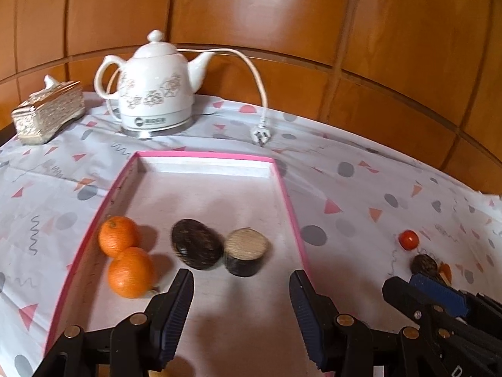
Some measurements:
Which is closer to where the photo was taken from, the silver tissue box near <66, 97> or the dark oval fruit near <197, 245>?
the dark oval fruit
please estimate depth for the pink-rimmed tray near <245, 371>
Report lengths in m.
0.136m
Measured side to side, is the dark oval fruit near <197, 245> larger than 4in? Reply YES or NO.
NO
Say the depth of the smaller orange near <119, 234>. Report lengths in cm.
17.3cm
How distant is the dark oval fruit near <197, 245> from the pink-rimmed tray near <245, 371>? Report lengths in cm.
10.4cm
